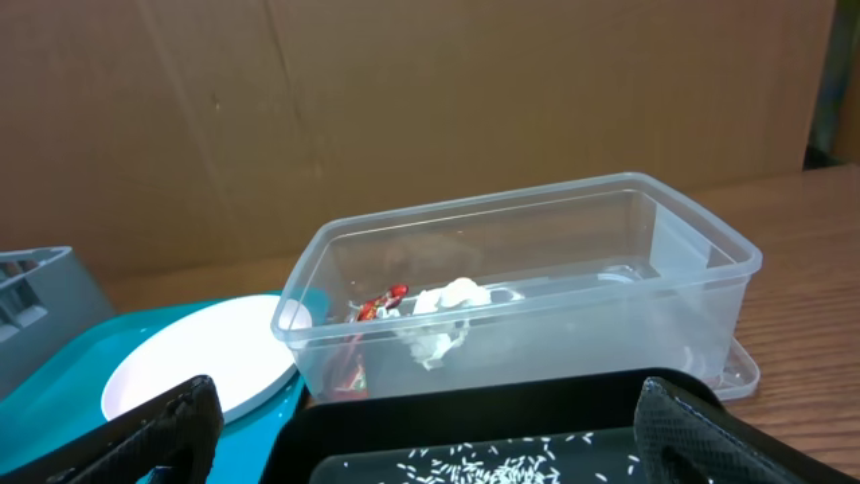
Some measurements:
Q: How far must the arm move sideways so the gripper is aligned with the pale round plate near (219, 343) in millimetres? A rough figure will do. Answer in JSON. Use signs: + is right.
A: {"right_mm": -217}
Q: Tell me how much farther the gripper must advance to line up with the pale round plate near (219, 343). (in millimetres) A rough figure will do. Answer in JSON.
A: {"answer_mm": 292}
